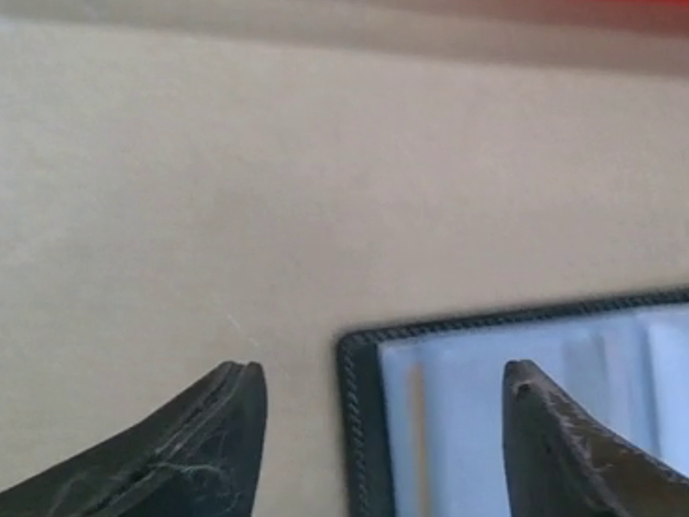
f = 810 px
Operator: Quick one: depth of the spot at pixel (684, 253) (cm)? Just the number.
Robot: 22.4
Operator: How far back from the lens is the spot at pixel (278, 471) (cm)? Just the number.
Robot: 20.7
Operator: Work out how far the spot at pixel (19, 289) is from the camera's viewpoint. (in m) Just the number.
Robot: 0.198
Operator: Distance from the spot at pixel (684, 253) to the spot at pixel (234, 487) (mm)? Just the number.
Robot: 157
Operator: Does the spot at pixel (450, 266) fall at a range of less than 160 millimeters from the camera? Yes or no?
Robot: no
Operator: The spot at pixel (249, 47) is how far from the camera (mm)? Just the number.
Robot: 205
